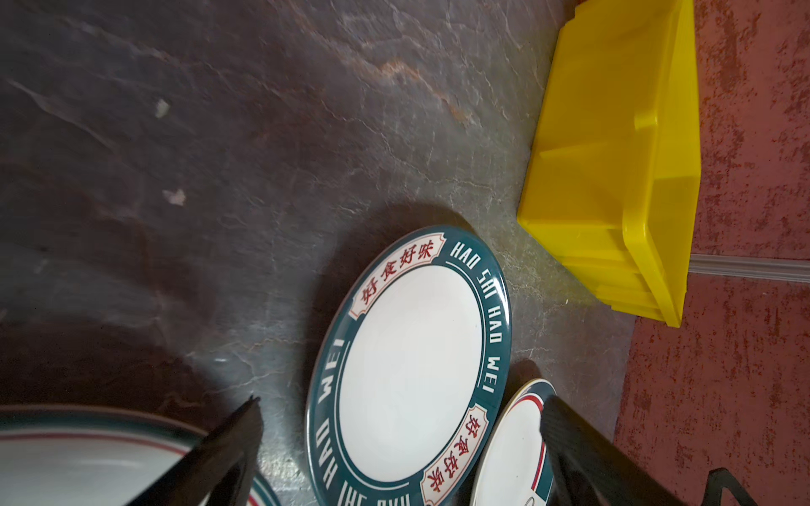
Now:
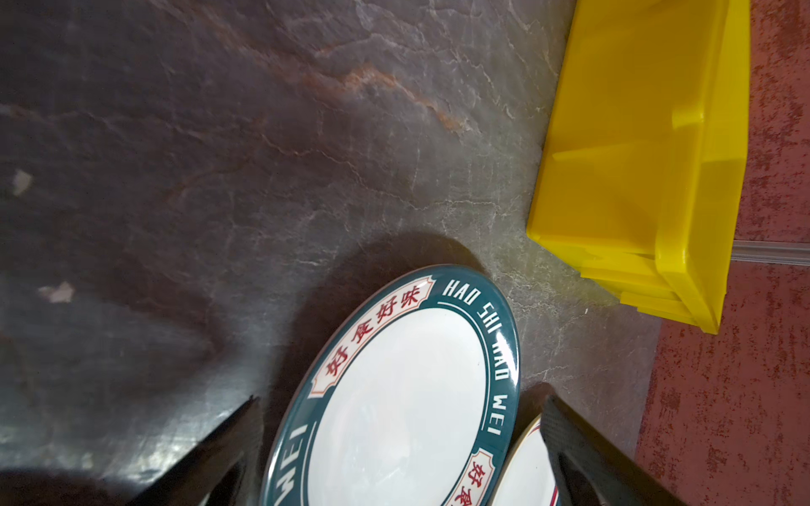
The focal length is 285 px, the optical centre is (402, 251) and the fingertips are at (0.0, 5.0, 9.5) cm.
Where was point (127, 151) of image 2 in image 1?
[230, 97]
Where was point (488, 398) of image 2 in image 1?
[484, 359]
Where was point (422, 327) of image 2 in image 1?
[432, 281]
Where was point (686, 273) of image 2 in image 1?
[647, 244]
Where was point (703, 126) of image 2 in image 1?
[657, 128]
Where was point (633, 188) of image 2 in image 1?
[604, 178]
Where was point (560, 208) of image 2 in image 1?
[545, 197]
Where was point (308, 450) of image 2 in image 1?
[343, 363]
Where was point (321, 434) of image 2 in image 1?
[352, 354]
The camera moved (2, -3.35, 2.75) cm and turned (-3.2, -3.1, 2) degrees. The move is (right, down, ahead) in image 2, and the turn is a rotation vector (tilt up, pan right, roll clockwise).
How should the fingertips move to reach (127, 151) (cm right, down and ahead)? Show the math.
Match in image 1: (230, 97)
Lens distortion: small
With the camera's turn undone = (230, 97) rotated by (3.2, 3.1, -2) degrees = (240, 87)
Disparity in x = 240 − 127 = 113 px
Pixels from centre = 240 − 402 = -162 px
Depth = (focal length × move right − pixels from centre × move ahead) ÷ disparity = (285 × 2 − (-162) × 2.75) ÷ 113 = (570 − (-445.5)) ÷ 113 = 1015.5 ÷ 113 = 9.0 cm
Right of the camera ≈ -8.7 cm
Down from the camera ≈ -3.0 cm
Offset = (right, down, depth) − fingertips = (-8.7, -3.0, 9.0) − (0.0, 5.0, 9.5) = (-8.7, -8.0, -0.5) cm
Between the fingers? no
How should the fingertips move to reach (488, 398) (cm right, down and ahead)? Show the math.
Match in image 1: (484, 359)
Lens distortion: small
With the camera's turn undone = (484, 359) rotated by (3.2, 3.1, -2) degrees = (503, 340)
Disparity in y = 340 − 398 = -58 px
Pixels from centre = 340 − 251 = 89 px
Depth = (focal length × move down − pixels from centre × move ahead) ÷ disparity = (285 × (-3.35) − 89 × 2.75) ÷ (-58) = (-954.75 − 244.75) ÷ (-58) = -1199.5 ÷ (-58) = 20.7 cm
Right of the camera ≈ 6.3 cm
Down from the camera ≈ 10.1 cm
Offset = (right, down, depth) − fingertips = (6.3, 10.1, 20.7) − (0.0, 5.0, 9.5) = (6.3, 5.1, 11.2) cm
Between the fingers? no
